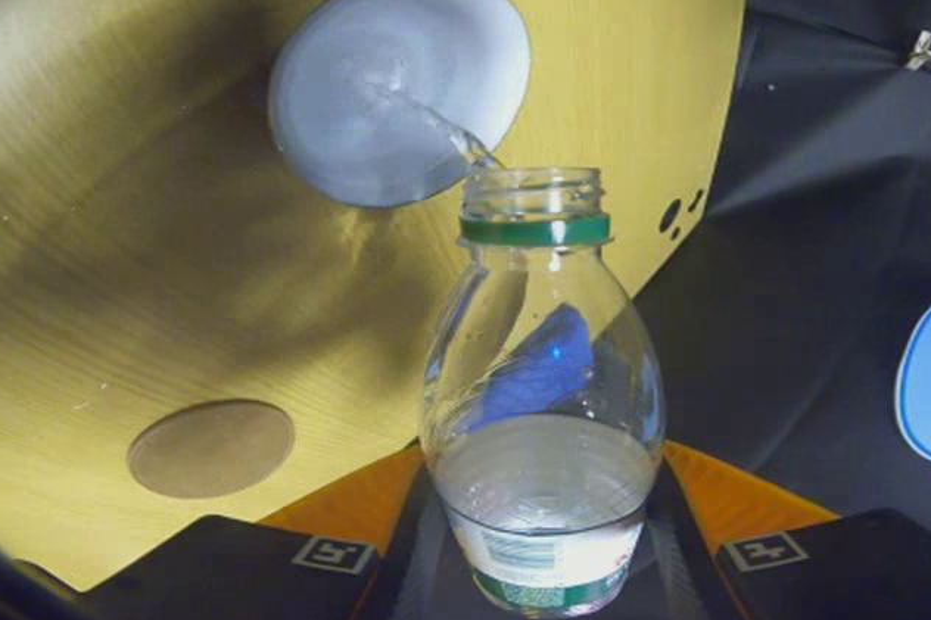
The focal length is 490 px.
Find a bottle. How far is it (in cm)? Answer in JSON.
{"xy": [545, 423], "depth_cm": 10.0}
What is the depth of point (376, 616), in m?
0.061
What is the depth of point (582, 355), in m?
0.100
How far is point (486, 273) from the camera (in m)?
0.102
